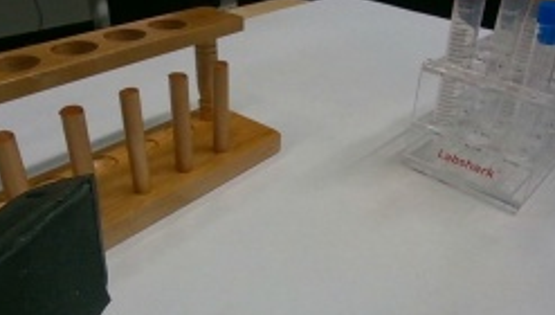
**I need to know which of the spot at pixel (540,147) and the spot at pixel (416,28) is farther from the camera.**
The spot at pixel (416,28).

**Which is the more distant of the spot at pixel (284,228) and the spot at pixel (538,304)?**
The spot at pixel (284,228).

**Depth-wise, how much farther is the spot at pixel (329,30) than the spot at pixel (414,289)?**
35.3cm.

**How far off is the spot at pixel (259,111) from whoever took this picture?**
39.1cm.

